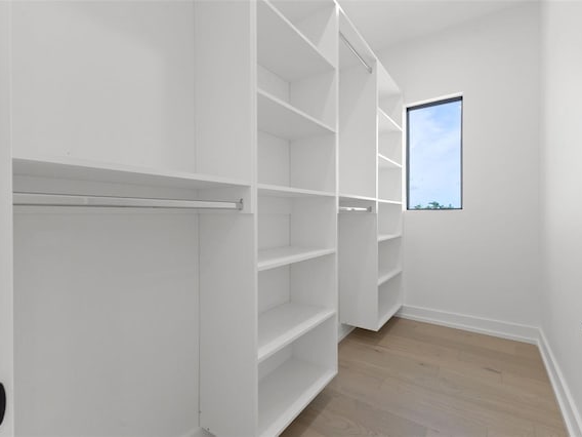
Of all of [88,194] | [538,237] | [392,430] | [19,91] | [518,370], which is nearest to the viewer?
[19,91]

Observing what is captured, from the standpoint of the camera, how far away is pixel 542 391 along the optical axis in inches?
67.1

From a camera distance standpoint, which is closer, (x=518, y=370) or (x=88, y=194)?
(x=88, y=194)

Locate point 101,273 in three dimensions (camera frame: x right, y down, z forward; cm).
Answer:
(-66, 19, 104)

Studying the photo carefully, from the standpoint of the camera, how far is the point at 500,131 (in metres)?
2.48

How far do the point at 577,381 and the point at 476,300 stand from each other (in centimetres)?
128

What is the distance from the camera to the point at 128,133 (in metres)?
1.10

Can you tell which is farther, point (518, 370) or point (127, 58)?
point (518, 370)

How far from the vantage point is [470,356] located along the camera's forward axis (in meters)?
2.14

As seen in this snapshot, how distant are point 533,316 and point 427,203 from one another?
4.24 feet

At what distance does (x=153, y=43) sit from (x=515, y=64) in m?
2.84

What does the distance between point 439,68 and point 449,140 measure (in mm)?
697

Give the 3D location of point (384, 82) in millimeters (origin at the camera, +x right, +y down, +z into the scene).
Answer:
(841, -1213, 2552)

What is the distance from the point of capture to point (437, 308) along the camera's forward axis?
9.14ft

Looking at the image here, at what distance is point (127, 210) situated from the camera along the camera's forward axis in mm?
1065

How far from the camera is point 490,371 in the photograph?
6.33ft

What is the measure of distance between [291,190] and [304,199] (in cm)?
48

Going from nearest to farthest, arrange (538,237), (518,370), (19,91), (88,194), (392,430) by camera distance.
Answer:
(19,91), (88,194), (392,430), (518,370), (538,237)

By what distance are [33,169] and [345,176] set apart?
2.01 m

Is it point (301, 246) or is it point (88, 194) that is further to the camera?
point (301, 246)

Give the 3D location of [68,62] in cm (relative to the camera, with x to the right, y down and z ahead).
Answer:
(-71, -50, 94)

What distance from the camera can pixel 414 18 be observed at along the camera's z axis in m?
2.59

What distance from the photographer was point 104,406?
1048mm
